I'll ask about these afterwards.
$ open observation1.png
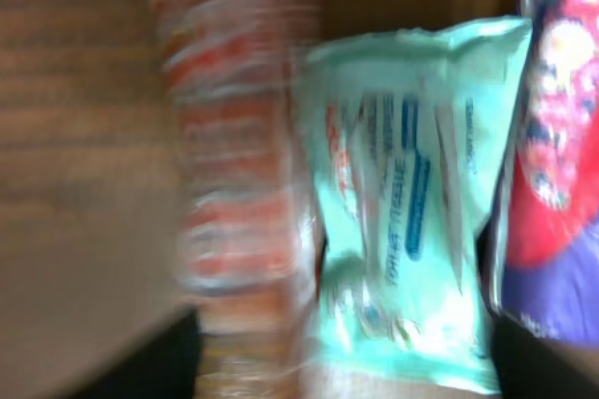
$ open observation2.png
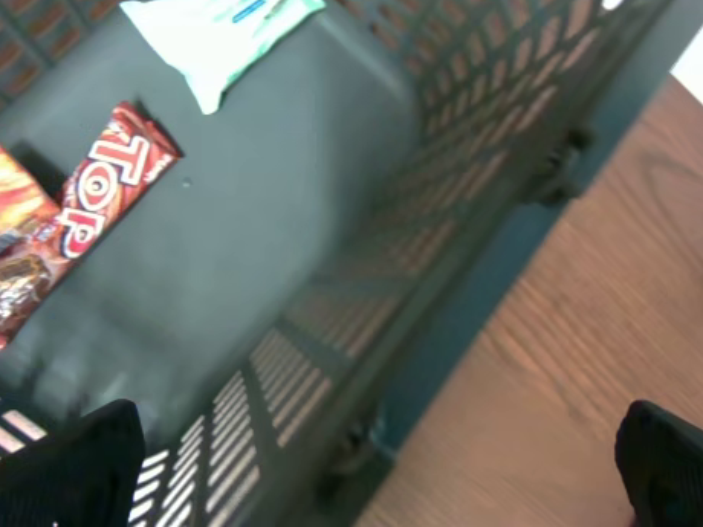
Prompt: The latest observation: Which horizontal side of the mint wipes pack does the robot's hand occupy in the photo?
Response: right

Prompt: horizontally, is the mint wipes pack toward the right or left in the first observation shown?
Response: right

